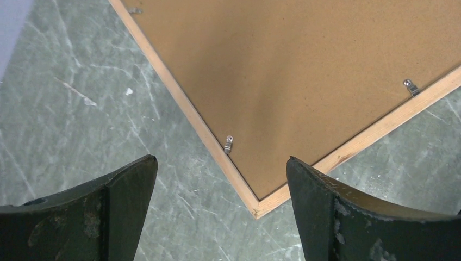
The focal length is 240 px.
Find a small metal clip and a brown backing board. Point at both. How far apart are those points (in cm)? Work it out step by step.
Small metal clip: at (412, 87), depth ≈ 24.8 cm
Brown backing board: at (331, 57), depth ≈ 27.1 cm
Gap across the image ≈ 8.6 cm
Depth gap = 27.1 − 24.8 = 2.3 cm
Straight-line distance = √(gap across the image² + depth gap²) = √(8.6² + 2.3²) = 8.9 cm
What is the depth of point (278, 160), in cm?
28.3
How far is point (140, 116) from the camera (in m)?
0.352
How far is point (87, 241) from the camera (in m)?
0.077
